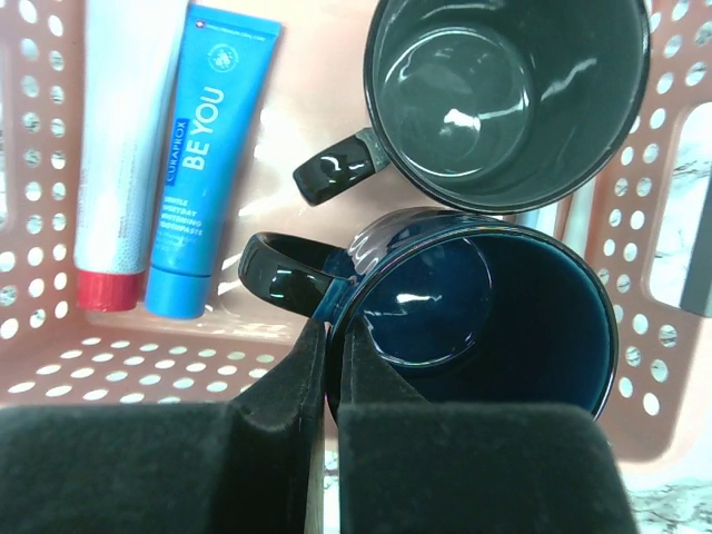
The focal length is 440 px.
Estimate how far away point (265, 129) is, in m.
0.222
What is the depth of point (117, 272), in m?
0.207
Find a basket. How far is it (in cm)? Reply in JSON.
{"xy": [62, 353], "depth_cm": 20.4}
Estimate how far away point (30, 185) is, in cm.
18.9
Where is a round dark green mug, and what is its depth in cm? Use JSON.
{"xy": [503, 100], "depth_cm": 20.8}
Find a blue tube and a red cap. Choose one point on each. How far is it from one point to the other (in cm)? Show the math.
Blue tube: at (226, 52), depth: about 20.5 cm
Red cap: at (102, 292), depth: about 20.6 cm
Offset across the image: about 12.8 cm
Depth offset = 20.6 - 20.5 = 0.1 cm
Distance = sqrt(offset across the image^2 + depth offset^2) = sqrt(12.8^2 + 0.1^2) = 12.8 cm
